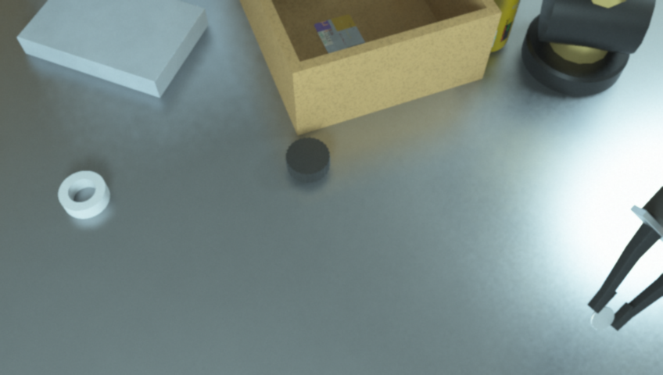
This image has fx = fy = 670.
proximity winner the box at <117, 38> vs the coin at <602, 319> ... The coin
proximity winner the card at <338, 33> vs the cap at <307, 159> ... The cap
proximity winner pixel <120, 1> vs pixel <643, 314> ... Pixel <643, 314>
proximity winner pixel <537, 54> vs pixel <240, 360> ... Pixel <240, 360>
